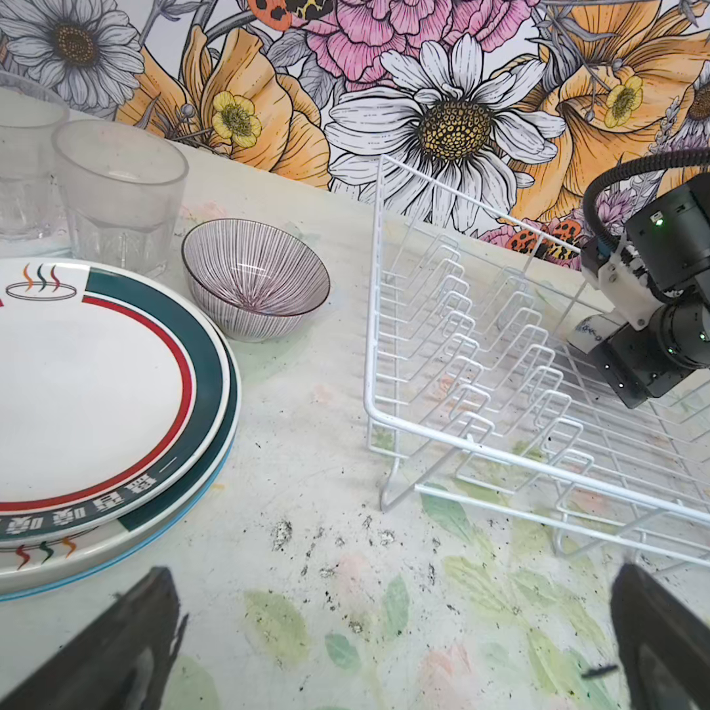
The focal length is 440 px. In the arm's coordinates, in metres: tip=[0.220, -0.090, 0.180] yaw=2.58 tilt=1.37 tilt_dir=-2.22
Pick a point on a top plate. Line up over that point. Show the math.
Top plate: pixel (8, 396)
Spot straight below the gripper: below the image
Gap right in the image ≈ -0.160 m
Gap up in the image ≈ 0.126 m
Image right, in the arm's axes = (cos(yaw), sin(yaw)) = (cos(2.58), sin(2.58)) = (-0.846, 0.533)
Image up, in the arm's axes = (-sin(yaw), cos(yaw)) = (-0.533, -0.846)
Move = gap right × image right + gap up × image up = -0.160 × (-0.846, 0.533) + 0.126 × (-0.533, -0.846) = (0.068, -0.192) m
New position = tip + move = (0.220, -0.090) + (0.068, -0.192) = (0.288, -0.282) m
Length of the move = √(0.068² + (-0.192)²) = 0.204 m
Lined up before the move (within 0.02 m)? 0.204 ≥ 0.02, so no
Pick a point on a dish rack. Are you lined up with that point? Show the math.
Dish rack: pixel (502, 429)
Spot straight below the gripper: below the image
Gap right in the image ≈ 0.186 m
Gap up in the image ≈ 0.236 m
Image right, in the arm's axes = (cos(yaw), sin(yaw)) = (cos(2.58), sin(2.58)) = (-0.846, 0.533)
Image up, in the arm's axes = (-sin(yaw), cos(yaw)) = (-0.533, -0.846)
Move = gap right × image right + gap up × image up = 0.186 × (-0.846, 0.533) + 0.236 × (-0.533, -0.846) = (-0.283, -0.101) m
New position = tip + move = (0.220, -0.090) + (-0.283, -0.101) = (-0.063, -0.191) m
Length of the move = √((-0.283)² + (-0.101)²) = 0.300 m
Lined up (within 0.02 m)? 0.300 ≥ 0.02, so no
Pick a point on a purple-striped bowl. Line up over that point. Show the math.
Purple-striped bowl: pixel (258, 276)
Spot straight below the gripper: below the image
Gap right in the image ≈ -0.068 m
Gap up in the image ≈ 0.299 m
Image right, in the arm's axes = (cos(yaw), sin(yaw)) = (cos(2.58), sin(2.58)) = (-0.846, 0.533)
Image up, in the arm's axes = (-sin(yaw), cos(yaw)) = (-0.533, -0.846)
Move = gap right × image right + gap up × image up = -0.068 × (-0.846, 0.533) + 0.299 × (-0.533, -0.846) = (-0.102, -0.289) m
New position = tip + move = (0.220, -0.090) + (-0.102, -0.289) = (0.118, -0.379) m
Length of the move = √((-0.102)² + (-0.289)²) = 0.306 m
Lined up before the move (within 0.02 m)? 0.306 ≥ 0.02, so no
